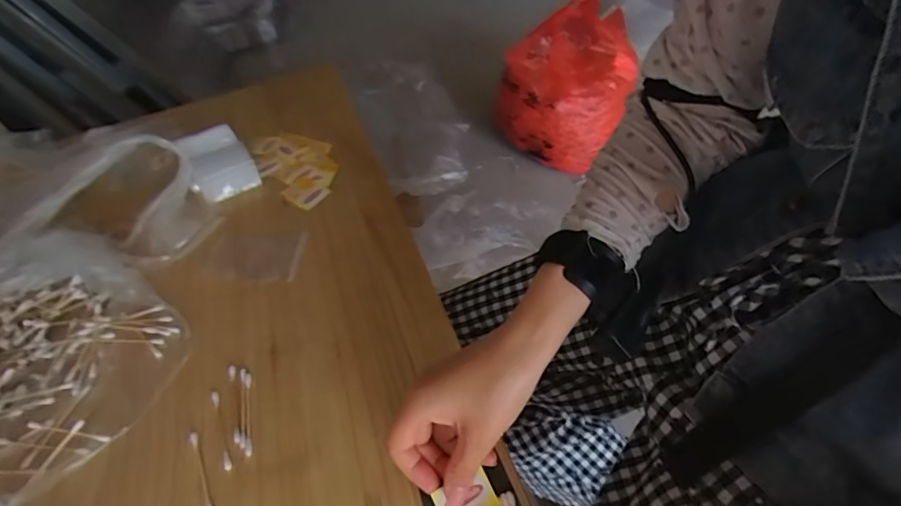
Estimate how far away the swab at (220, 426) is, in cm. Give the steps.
Endpoints: (214, 390), (229, 471)
Real size ≈ 6.6 cm
Size in the image = √((229 − 214)² + (471 − 390)²) = 82 px
Focal length ≈ 470 px
Depth = focal length × real size ÷ size in the image = 470 × 6.6 ÷ 82 = 37.8 cm
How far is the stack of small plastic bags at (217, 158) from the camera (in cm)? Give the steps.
Endpoints: (202, 130), (232, 197)
Real size ≈ 9.1 cm
Size in the image = √((232 − 202)² + (197 − 130)²) = 73 px
Depth = focal length × real size ÷ size in the image = 470 × 9.1 ÷ 73 = 58.6 cm
